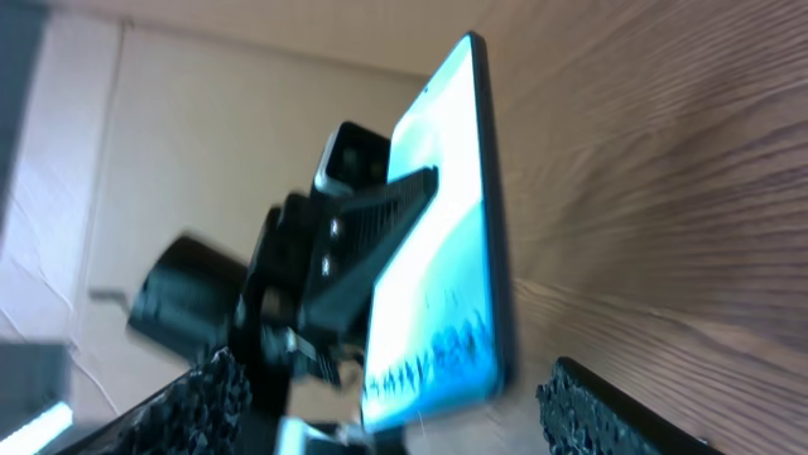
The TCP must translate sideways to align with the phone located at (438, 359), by 1 cm to the right.
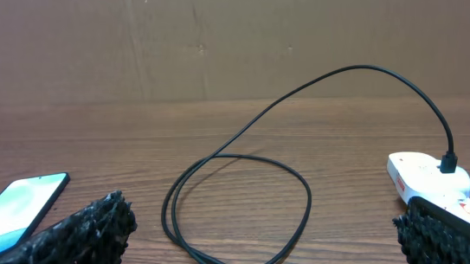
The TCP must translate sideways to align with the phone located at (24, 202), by 31 cm to the left.
